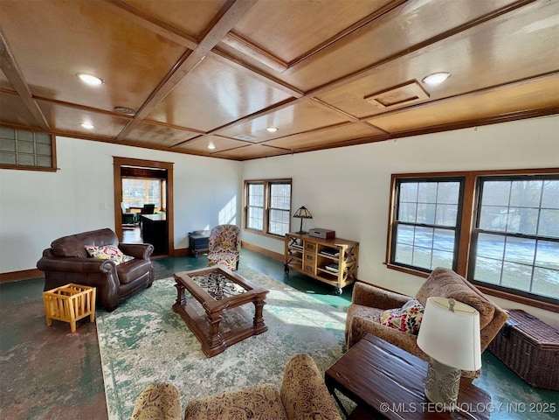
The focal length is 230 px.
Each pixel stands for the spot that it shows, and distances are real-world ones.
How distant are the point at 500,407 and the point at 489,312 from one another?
0.97 meters

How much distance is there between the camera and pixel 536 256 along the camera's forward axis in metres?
2.46

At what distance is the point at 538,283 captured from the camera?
8.07 feet

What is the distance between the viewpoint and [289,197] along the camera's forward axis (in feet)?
17.6

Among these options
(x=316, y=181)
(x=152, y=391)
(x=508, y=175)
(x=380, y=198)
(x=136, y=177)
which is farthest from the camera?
(x=136, y=177)

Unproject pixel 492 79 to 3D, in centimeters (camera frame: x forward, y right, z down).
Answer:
(177, 163, -100)

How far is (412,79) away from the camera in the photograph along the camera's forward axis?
1820mm

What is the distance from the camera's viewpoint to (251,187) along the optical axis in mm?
6480

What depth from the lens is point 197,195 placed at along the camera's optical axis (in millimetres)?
5762

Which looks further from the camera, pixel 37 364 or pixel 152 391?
pixel 37 364

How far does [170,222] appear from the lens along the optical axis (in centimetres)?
536

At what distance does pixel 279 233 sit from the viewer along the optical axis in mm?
5754

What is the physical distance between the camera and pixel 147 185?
10.9m

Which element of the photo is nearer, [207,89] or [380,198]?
[207,89]

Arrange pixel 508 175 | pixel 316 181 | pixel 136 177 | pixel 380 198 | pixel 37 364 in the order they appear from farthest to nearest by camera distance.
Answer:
pixel 136 177 → pixel 316 181 → pixel 380 198 → pixel 508 175 → pixel 37 364

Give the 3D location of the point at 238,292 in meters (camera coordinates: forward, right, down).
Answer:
(3.05, -0.55, 1.09)

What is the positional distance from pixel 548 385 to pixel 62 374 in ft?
13.3

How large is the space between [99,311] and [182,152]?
11.7ft

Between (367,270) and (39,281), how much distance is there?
5.42 metres

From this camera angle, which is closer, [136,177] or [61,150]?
[61,150]

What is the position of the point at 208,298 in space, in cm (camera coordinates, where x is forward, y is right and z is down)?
(242, -75, 93)

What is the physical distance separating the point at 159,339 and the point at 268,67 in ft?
9.07

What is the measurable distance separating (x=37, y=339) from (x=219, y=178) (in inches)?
174
